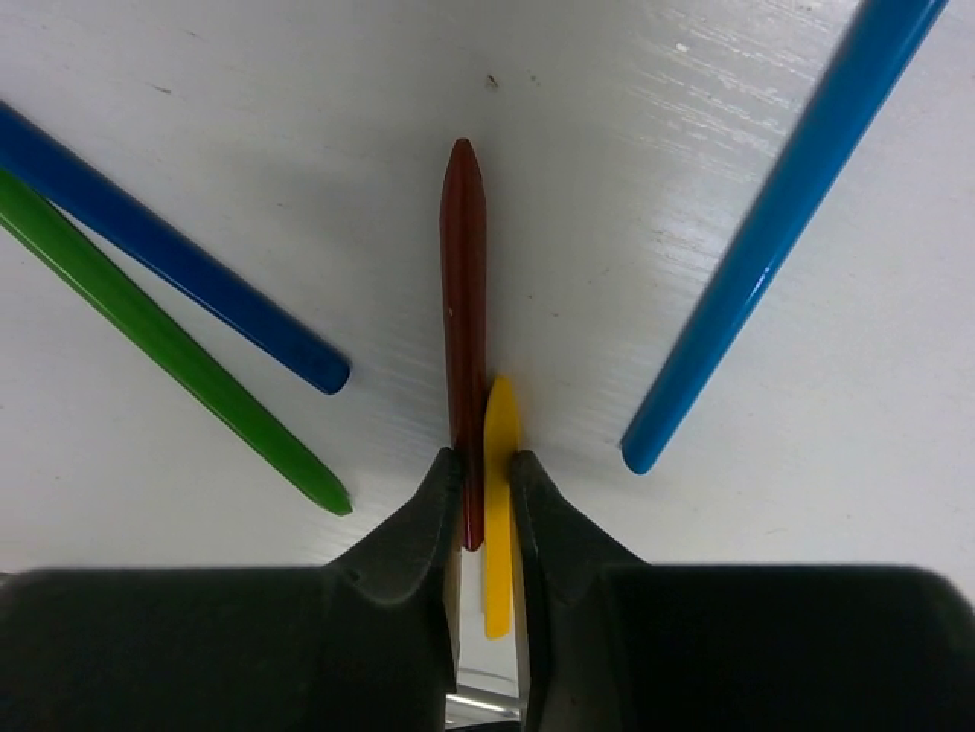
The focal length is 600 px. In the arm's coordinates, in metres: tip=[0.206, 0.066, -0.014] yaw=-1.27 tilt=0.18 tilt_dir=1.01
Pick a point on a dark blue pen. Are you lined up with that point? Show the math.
Dark blue pen: at (32, 156)
Going straight down, the gripper lands at: (486, 464)
Gap right in the picture: about -0.082 m
Gap up in the picture: about 0.075 m
Picture right, in the arm's axes = (cos(yaw), sin(yaw)) = (cos(-1.27), sin(-1.27)) = (0.296, -0.955)
Picture up, in the arm's axes = (-sin(yaw), cos(yaw)) = (0.955, 0.296)
Move = gap right * picture right + gap up * picture up = -0.082 * (0.296, -0.955) + 0.075 * (0.955, 0.296) = (0.047, 0.101) m
Goal = tip + move = (0.206, 0.066) + (0.047, 0.101) = (0.253, 0.167) m
Distance to move = sqrt(0.047^2 + 0.101^2) = 0.111 m
Lined up (within 0.02 m)? 0.111 >= 0.02, so no
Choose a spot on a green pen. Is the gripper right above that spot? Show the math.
Green pen: at (28, 217)
Going straight down, the gripper lands at: (486, 464)
Gap right in the picture: about -0.090 m
Gap up in the picture: about 0.062 m
Picture right, in the arm's axes = (cos(yaw), sin(yaw)) = (cos(-1.27), sin(-1.27)) = (0.296, -0.955)
Picture up, in the arm's axes = (-sin(yaw), cos(yaw)) = (0.955, 0.296)
Move = gap right * picture right + gap up * picture up = -0.090 * (0.296, -0.955) + 0.062 * (0.955, 0.296) = (0.033, 0.104) m
Goal = tip + move = (0.206, 0.066) + (0.033, 0.104) = (0.239, 0.170) m
Distance to move = sqrt(0.033^2 + 0.104^2) = 0.109 m
Lined up (within 0.02 m)? 0.109 >= 0.02, so no
